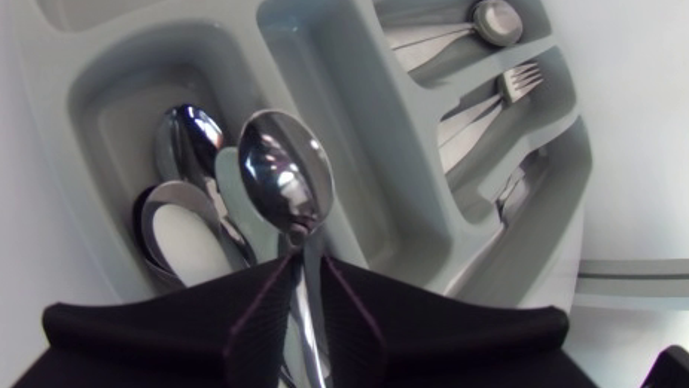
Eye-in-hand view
From where the picture was taken, the point at [572, 304] is about 40.6cm away.
The straight-line distance between the point at [572, 304] and the metal spoon at [284, 185] is 51.0cm.
Measured from the camera, the metal spoon at [284, 185] is 8.9cm away.
The point at [94, 213] is at a depth of 7.6cm.
Comparing the point at [100, 60] with the point at [345, 26], the object at greater depth is the point at [345, 26].
Along the camera's viewing axis, the point at [213, 262] is 9.8cm out.
From the point at [345, 26] to the point at [546, 98] it is 22.9cm.
The segment joining the point at [100, 60] and the point at [545, 171] has a length of 32.9cm.
